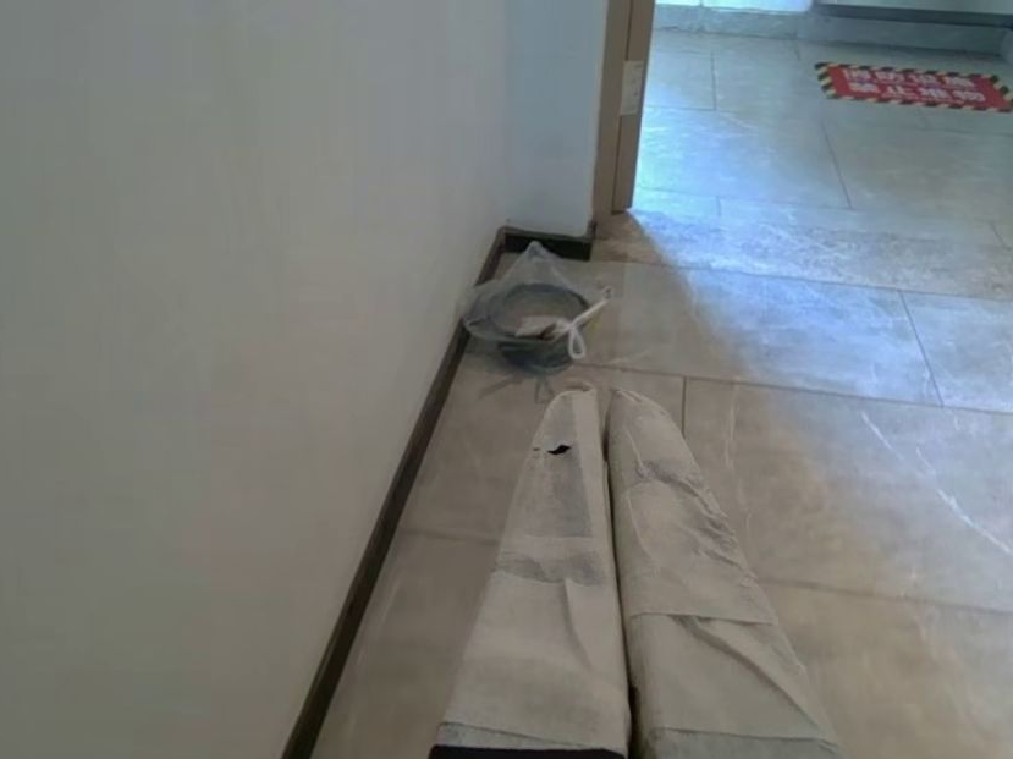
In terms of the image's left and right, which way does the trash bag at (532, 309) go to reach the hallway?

right

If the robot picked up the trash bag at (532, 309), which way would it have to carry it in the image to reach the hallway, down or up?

down

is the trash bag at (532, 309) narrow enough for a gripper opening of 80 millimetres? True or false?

false

